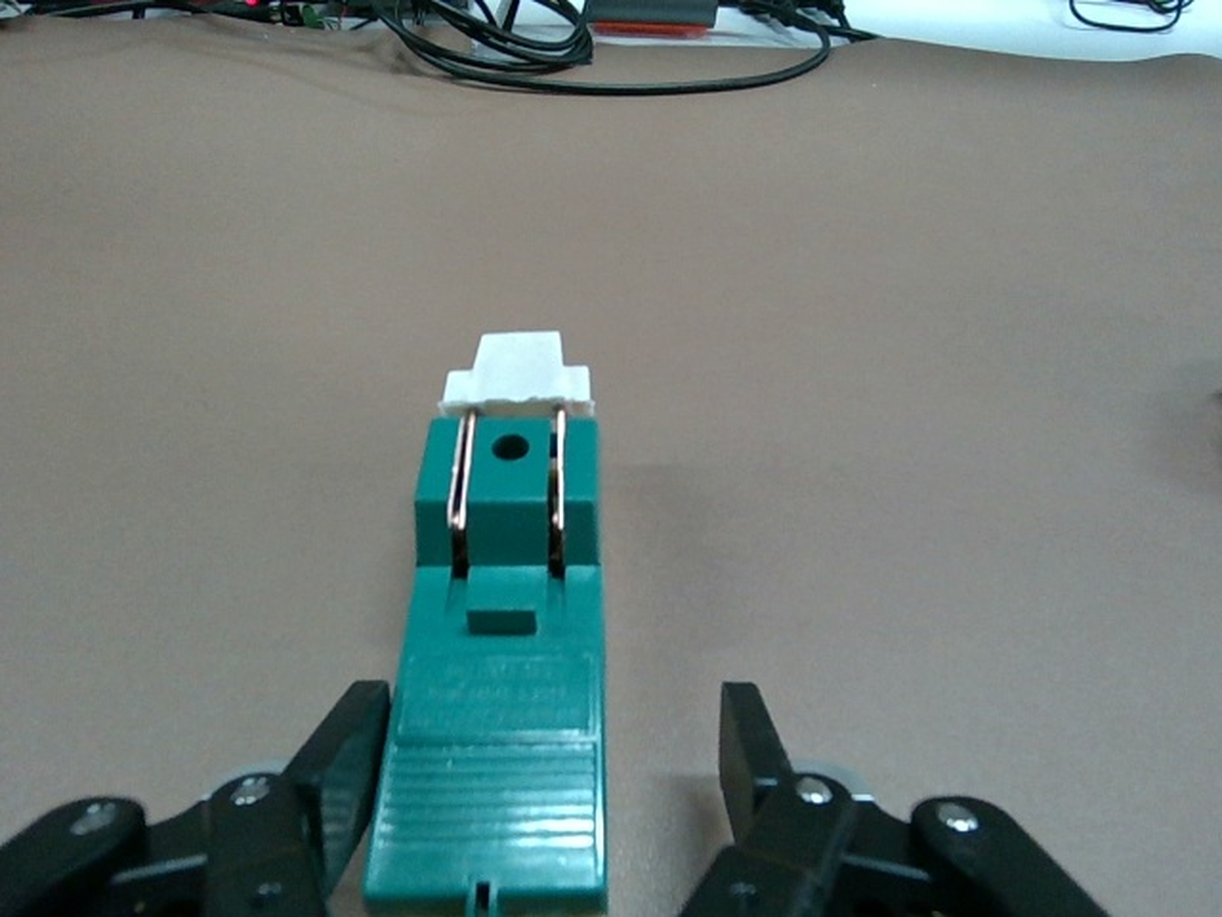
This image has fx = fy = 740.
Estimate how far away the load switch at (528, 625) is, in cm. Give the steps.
Physical size ≈ 4.2 cm
Edge pixels: (407, 625), (602, 625)
Apparent size = 602 − 407 = 195 px
Distance = focal length × physical size ÷ apparent size = 740 × 4.2 ÷ 195 = 15.9 cm
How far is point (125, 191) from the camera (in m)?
0.35
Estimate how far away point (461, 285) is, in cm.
30.1
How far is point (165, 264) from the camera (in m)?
0.31
